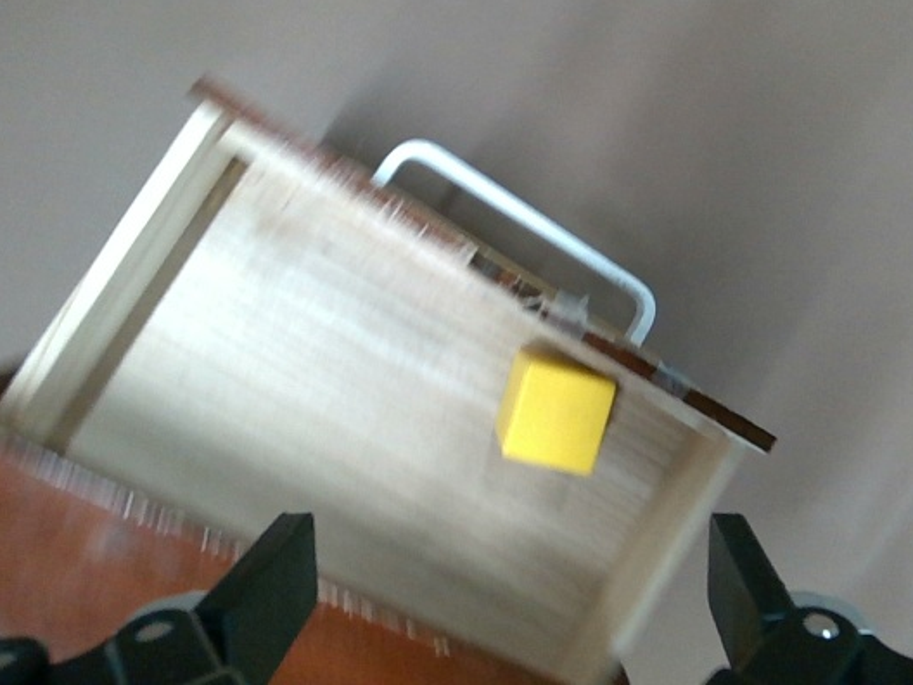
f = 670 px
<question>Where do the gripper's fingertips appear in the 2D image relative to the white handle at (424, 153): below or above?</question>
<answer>below</answer>
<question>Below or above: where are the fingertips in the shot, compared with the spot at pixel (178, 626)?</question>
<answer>above</answer>
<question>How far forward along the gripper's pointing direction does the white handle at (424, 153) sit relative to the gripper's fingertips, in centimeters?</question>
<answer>21.4</answer>
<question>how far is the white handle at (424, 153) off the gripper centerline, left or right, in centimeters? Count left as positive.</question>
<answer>+6.2</answer>
